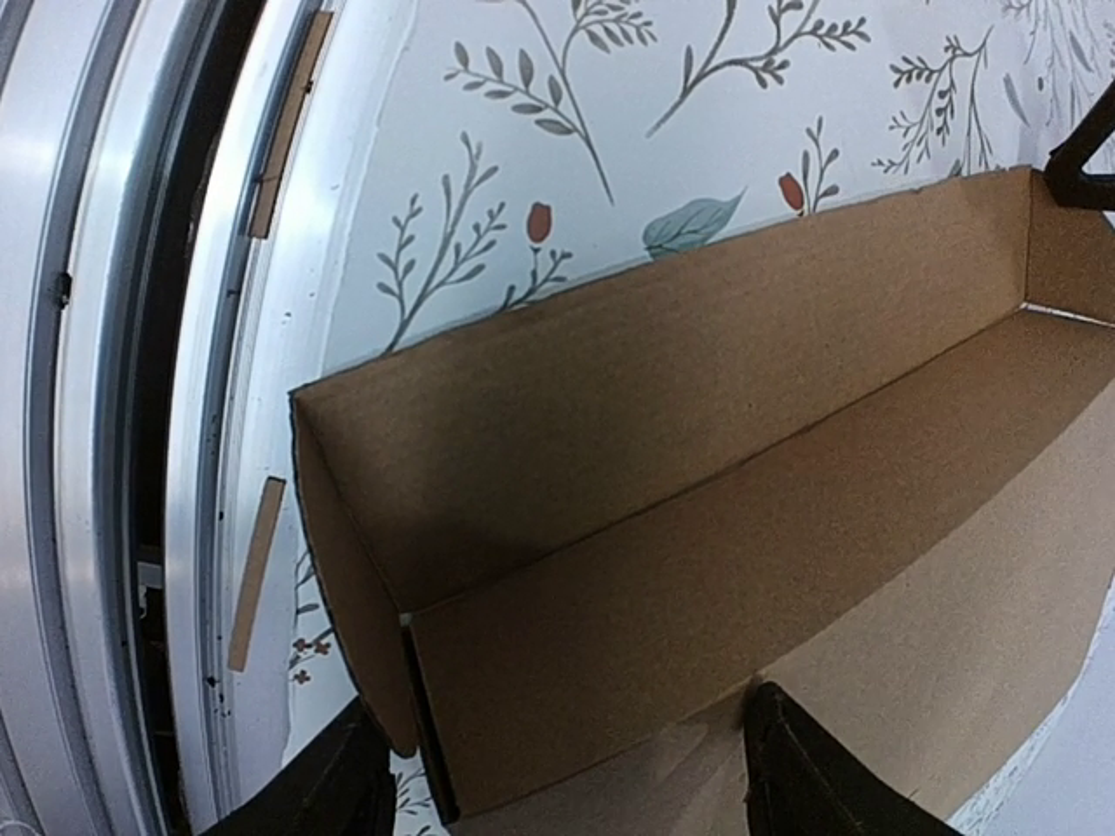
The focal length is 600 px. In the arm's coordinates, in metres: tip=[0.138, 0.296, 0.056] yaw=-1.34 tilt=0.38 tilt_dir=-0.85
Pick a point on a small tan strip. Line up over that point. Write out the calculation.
Small tan strip: pixel (272, 488)
Going straight down, the gripper lands at: (567, 721)
Error right in the picture ≈ -0.051 m
Error up in the picture ≈ 0.026 m
Picture right, in the arm's axes = (cos(yaw), sin(yaw)) = (cos(-1.34), sin(-1.34)) = (0.229, -0.973)
Picture up, in the arm's axes = (-sin(yaw), cos(yaw)) = (0.973, 0.229)
Move = error right × picture right + error up × picture up = -0.051 × (0.229, -0.973) + 0.026 × (0.973, 0.229) = (0.014, 0.056) m
New position = tip + move = (0.138, 0.296) + (0.014, 0.056) = (0.152, 0.352) m
Length of the move = √(0.014² + 0.056²) = 0.058 m
Lined up to begin with (within 0.02 m)? 0.058 ≥ 0.02, so no
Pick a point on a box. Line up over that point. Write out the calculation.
Box: pixel (798, 453)
Going straight down, the gripper lands at: (567, 721)
Error right in the picture ≈ 0.076 m
Error up in the picture ≈ 0.027 m
Picture right, in the arm's axes = (cos(yaw), sin(yaw)) = (cos(-1.34), sin(-1.34)) = (0.229, -0.973)
Picture up, in the arm's axes = (-sin(yaw), cos(yaw)) = (0.973, 0.229)
Move = error right × picture right + error up × picture up = 0.076 × (0.229, -0.973) + 0.027 × (0.973, 0.229) = (0.044, -0.068) m
New position = tip + move = (0.138, 0.296) + (0.044, -0.068) = (0.182, 0.228) m
Length of the move = √(0.044² + (-0.068)²) = 0.081 m
Lined up to begin with (within 0.02 m)? 0.081 ≥ 0.02, so no
